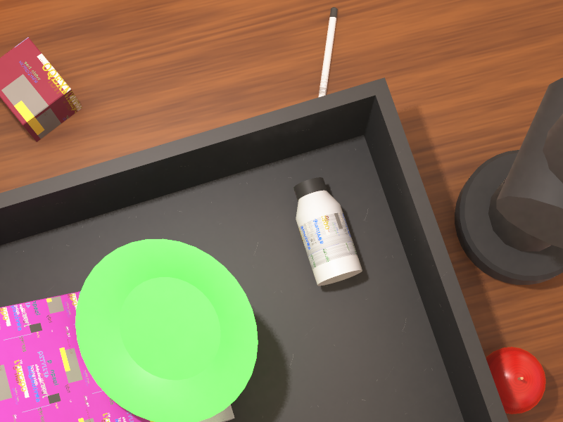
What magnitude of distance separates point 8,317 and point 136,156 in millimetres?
174

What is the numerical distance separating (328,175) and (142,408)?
28.9 centimetres

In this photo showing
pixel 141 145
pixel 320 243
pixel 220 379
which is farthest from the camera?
pixel 141 145

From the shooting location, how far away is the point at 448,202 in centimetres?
94.9

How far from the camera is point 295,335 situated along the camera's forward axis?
918 millimetres

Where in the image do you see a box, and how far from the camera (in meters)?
[35, 90], 0.914 meters

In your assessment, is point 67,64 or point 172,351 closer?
point 172,351

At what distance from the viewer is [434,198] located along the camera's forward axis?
0.950 metres

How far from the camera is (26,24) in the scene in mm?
988

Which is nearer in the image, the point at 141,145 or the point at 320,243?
the point at 320,243

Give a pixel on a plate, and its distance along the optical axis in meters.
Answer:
(166, 331), 0.823 meters

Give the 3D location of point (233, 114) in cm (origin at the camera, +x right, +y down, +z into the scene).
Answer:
(-4.8, -9.6, 96.8)

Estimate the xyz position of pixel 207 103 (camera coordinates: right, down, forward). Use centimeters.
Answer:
(-7.4, -10.7, 97.1)

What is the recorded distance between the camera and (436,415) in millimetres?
902

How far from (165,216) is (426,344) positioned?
27.8 cm

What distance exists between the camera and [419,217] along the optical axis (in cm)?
82.4

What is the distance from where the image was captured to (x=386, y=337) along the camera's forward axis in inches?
36.12

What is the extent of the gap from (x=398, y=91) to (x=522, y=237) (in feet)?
0.678

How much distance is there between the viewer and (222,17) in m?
0.991
